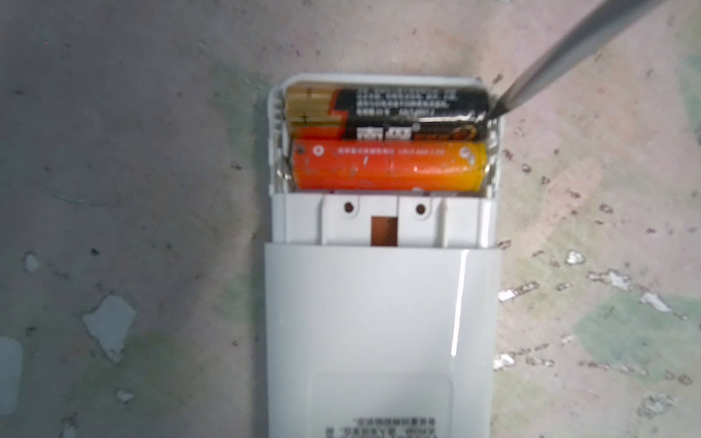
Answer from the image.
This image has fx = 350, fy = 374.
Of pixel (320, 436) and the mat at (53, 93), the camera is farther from the mat at (53, 93).
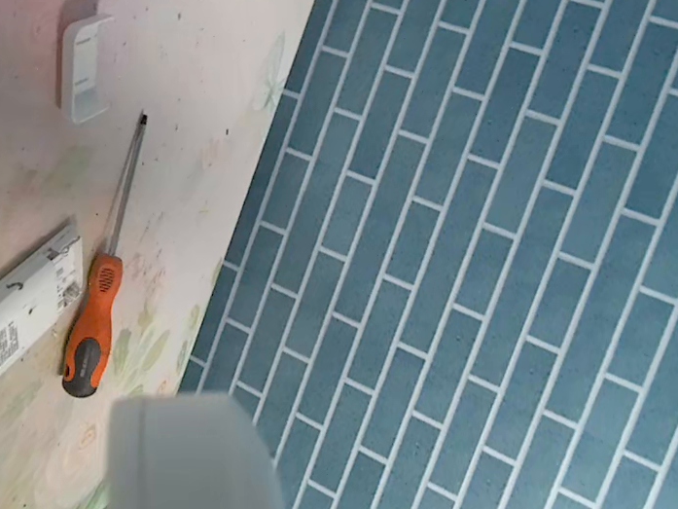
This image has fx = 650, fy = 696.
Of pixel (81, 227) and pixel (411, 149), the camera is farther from pixel (411, 149).
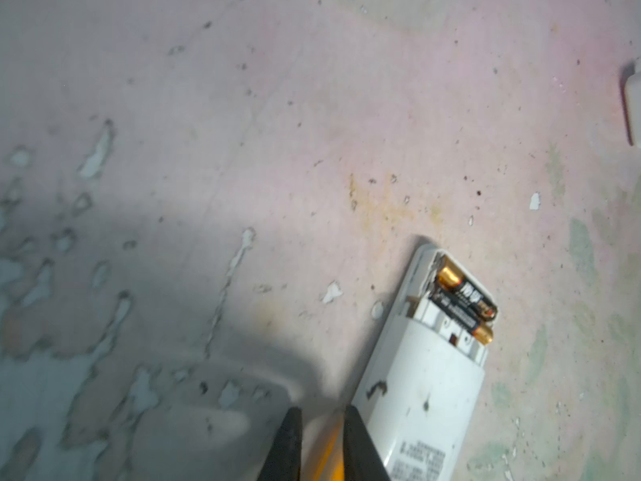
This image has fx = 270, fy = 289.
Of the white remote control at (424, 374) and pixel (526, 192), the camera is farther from pixel (526, 192).
